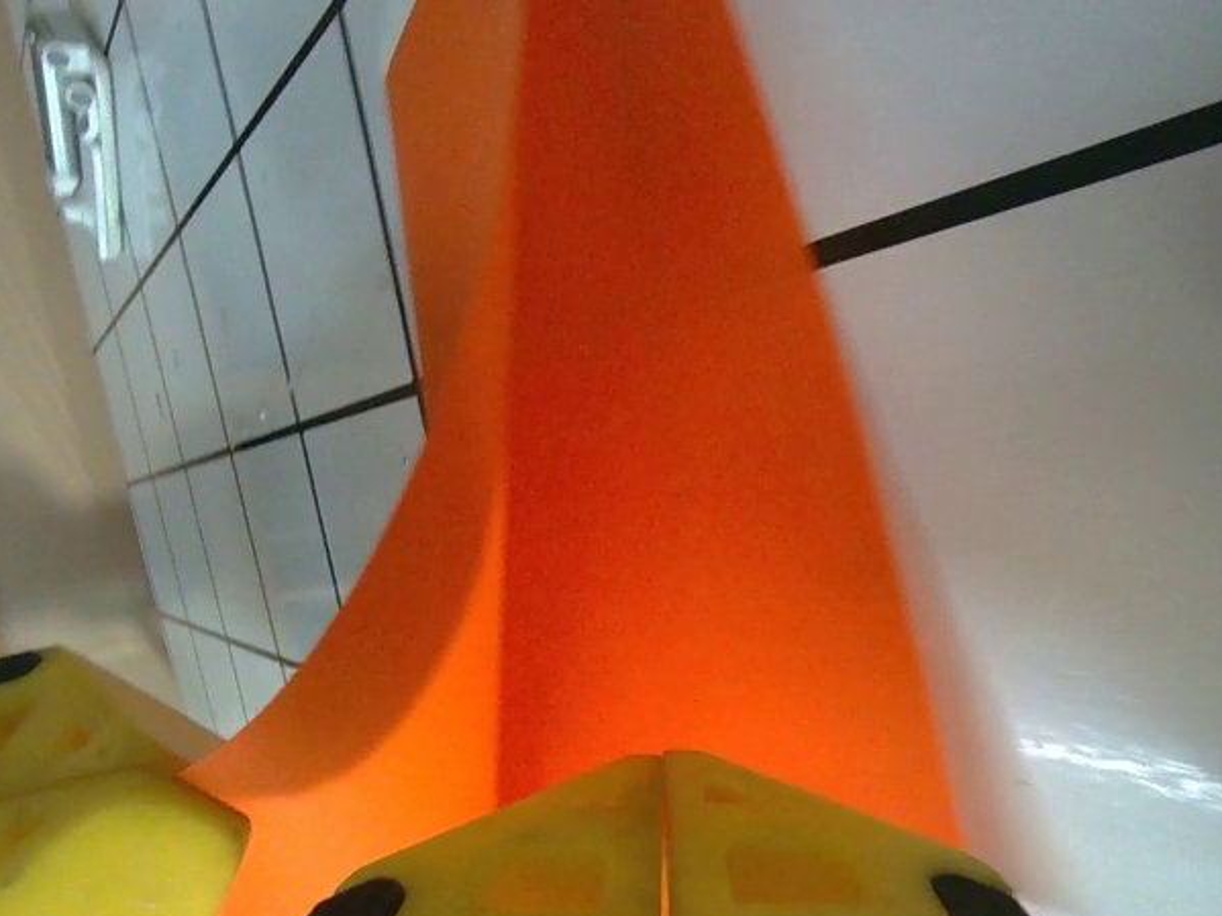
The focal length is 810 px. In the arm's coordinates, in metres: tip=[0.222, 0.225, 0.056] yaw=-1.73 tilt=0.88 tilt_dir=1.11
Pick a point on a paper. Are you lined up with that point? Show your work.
Paper: pixel (645, 449)
Spot straight below the gripper: (881, 677)
Offset right in the picture ≈ -0.045 m
Offset up in the picture ≈ 0.030 m
Picture right, in the arm's axes = (cos(yaw), sin(yaw)) = (cos(-1.73), sin(-1.73)) = (-0.159, -0.987)
Picture up, in the arm's axes = (-sin(yaw), cos(yaw)) = (0.987, -0.159)
Move = offset right × picture right + offset up × picture up = -0.045 × (-0.159, -0.987) + 0.030 × (0.987, -0.159) = (0.037, 0.040) m
Goal = tip + move = (0.222, 0.225) + (0.037, 0.040) = (0.259, 0.265) m
Distance to move = √(0.037² + 0.040²) = 0.054 m
Lined up (within 0.02 m)? 0.054 ≥ 0.02, so no
